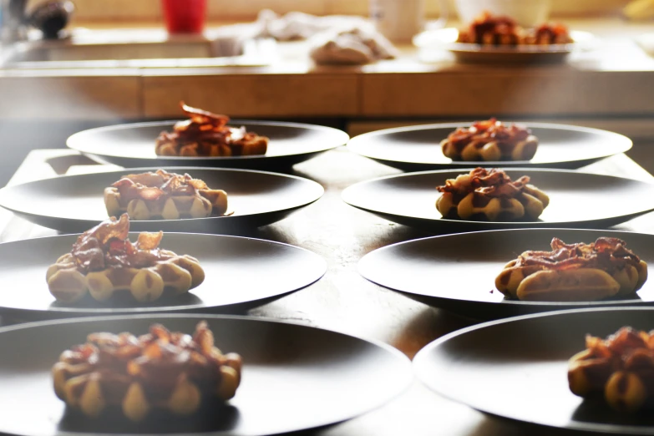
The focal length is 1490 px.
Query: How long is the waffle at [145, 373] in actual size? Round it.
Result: About 11 centimeters
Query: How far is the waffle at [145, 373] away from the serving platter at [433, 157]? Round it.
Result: About 63 centimeters
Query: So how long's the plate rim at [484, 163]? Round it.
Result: About 27 centimeters
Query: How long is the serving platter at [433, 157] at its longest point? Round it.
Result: About 28 centimeters
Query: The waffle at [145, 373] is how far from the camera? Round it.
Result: About 88 centimeters
